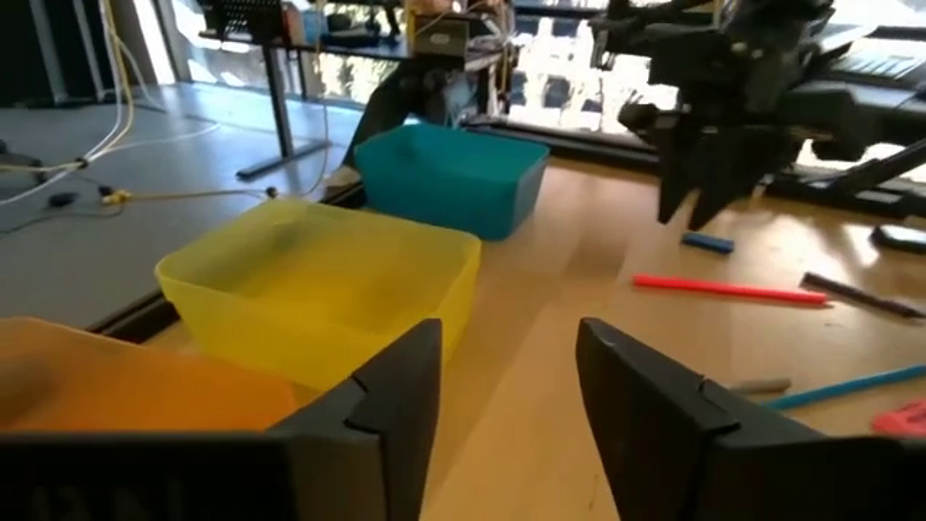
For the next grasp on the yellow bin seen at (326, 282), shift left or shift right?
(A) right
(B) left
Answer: B
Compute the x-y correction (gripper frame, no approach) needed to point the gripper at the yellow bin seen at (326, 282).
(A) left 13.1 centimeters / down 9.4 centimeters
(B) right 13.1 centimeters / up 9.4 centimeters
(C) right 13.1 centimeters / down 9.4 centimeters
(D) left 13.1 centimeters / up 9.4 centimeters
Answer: A
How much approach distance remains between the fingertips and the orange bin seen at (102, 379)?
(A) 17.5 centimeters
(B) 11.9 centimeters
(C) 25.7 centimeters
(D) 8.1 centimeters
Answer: B
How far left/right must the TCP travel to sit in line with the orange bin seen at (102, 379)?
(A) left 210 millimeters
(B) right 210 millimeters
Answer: A
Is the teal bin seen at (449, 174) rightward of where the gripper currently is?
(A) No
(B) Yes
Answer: A
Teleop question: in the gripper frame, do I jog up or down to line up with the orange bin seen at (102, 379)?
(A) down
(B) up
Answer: A
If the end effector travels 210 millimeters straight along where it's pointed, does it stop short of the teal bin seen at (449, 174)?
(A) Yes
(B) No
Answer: A
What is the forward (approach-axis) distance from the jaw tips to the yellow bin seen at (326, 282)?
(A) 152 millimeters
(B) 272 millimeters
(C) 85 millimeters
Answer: B
